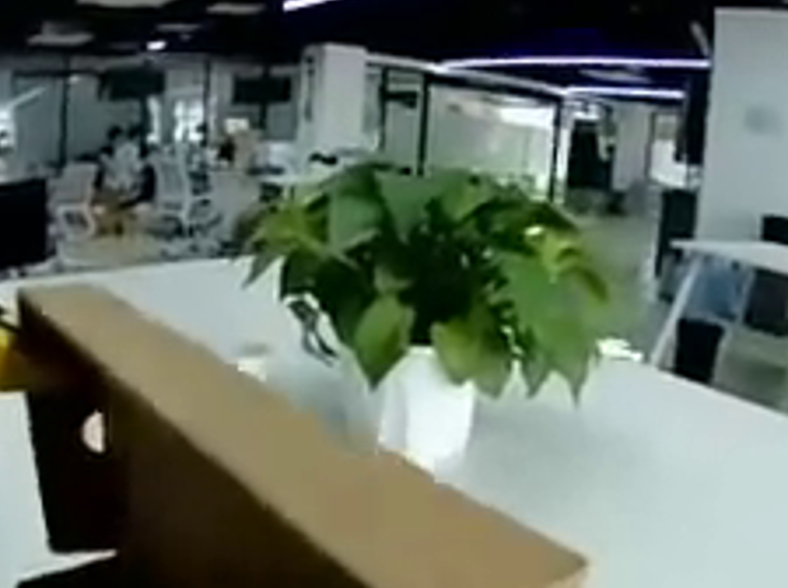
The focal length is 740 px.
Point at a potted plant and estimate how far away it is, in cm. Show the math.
Location: (460, 288)
Edge pixels: (345, 170), (514, 376)
Size in pixels = √((514 - 345)² + (376 - 170)²) = 266 px
Actual size ≈ 24.7 cm
Distance from the camera = focal length · actual size / size in pixels = 740 · 24.7 / 266 = 68.7 cm
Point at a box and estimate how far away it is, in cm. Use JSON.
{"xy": [351, 544], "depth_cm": 13.2}
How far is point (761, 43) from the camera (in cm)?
467.4
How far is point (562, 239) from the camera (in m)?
0.683
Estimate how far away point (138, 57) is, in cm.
596.8
